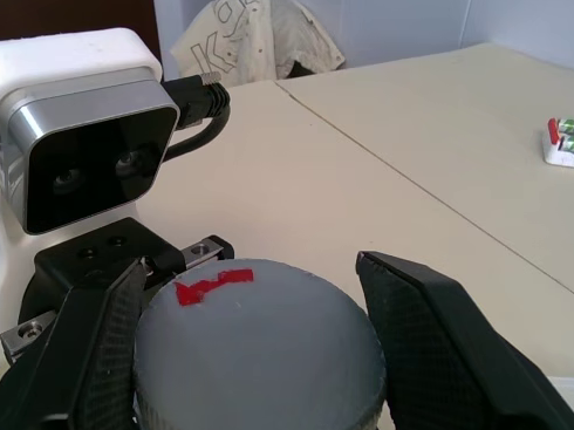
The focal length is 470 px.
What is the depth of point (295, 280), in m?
0.099
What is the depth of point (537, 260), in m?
0.332
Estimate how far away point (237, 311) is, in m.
0.091
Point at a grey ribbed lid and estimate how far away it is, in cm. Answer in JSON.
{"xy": [253, 342], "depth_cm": 8.5}
